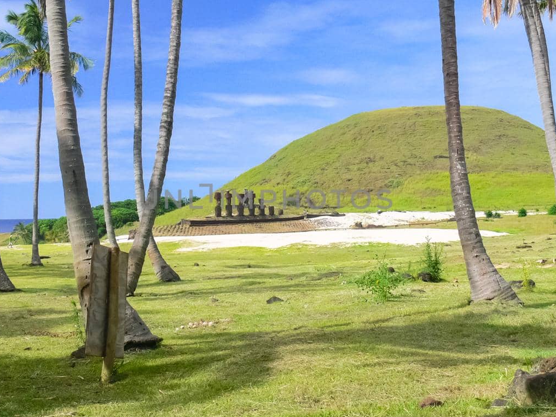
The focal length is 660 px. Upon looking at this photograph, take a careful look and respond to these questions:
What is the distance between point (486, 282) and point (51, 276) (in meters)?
18.6

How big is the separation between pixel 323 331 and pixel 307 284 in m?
7.10

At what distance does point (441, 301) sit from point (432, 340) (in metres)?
3.63

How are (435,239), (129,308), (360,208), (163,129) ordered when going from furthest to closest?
(360,208) → (435,239) → (163,129) → (129,308)

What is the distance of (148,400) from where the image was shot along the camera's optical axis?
7.15m

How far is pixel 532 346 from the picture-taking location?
30.0ft

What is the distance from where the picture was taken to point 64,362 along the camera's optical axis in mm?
9269

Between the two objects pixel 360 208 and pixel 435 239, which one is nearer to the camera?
pixel 435 239

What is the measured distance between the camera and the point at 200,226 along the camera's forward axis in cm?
5204

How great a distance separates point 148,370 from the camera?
8.64m

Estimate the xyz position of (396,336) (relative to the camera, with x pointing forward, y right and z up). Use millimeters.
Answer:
(9983, 1782, -1923)

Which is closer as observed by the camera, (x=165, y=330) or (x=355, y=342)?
(x=355, y=342)

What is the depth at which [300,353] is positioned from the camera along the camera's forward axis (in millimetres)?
8952

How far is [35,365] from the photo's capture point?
908 cm

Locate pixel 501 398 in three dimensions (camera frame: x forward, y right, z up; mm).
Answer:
(6219, 2080, -1774)

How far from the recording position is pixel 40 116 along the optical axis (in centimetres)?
3308

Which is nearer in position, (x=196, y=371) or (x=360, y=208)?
(x=196, y=371)

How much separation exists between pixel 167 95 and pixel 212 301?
4.81 m

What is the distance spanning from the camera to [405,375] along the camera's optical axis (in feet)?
25.1

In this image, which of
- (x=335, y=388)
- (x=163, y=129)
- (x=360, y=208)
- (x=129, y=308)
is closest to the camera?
(x=335, y=388)

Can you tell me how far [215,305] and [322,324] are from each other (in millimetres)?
3915

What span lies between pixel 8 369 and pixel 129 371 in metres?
1.75

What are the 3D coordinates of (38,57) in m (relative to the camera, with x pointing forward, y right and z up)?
(32.71, -12.07, 7.61)
